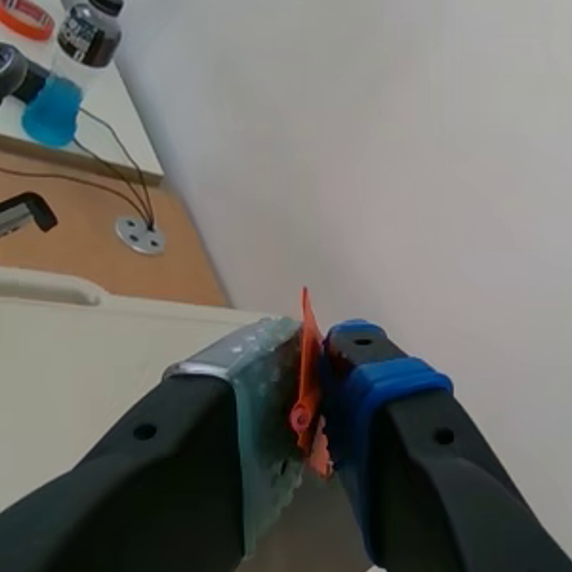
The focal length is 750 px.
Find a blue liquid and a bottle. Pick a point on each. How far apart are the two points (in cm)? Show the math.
Blue liquid: pixel (48, 121), depth ≈ 99.6 cm
Bottle: pixel (92, 35), depth ≈ 92.2 cm
Offset across the image ≈ 12.3 cm
Depth offset = 99.6 - 92.2 = 7.4 cm
Total distance = √(offset across the image² + depth offset²) = √(12.3² + 7.4²) = 14.4 cm
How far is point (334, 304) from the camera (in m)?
0.900
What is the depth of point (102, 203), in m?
1.002
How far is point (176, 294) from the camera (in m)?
0.967
